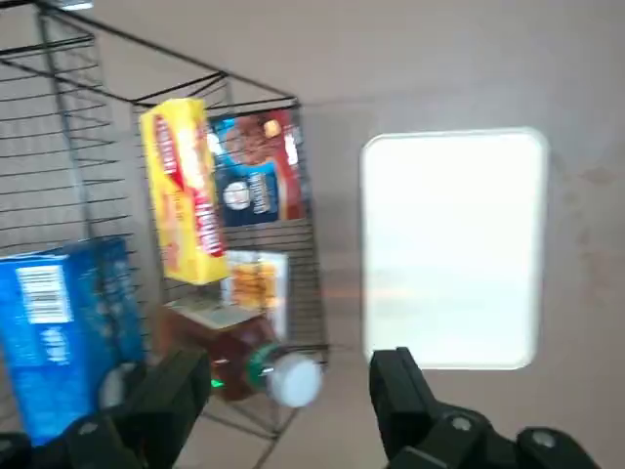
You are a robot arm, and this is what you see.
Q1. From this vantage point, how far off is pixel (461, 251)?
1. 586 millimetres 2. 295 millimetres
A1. 1

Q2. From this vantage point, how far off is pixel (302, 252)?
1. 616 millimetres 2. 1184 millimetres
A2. 1

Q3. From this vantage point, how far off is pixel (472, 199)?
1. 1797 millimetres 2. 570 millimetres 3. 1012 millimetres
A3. 2

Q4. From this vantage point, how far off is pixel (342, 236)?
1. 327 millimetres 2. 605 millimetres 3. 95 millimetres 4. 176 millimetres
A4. 2

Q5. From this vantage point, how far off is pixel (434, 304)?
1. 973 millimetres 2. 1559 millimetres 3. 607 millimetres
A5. 3

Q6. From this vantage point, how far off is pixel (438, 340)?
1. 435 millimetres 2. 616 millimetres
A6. 2

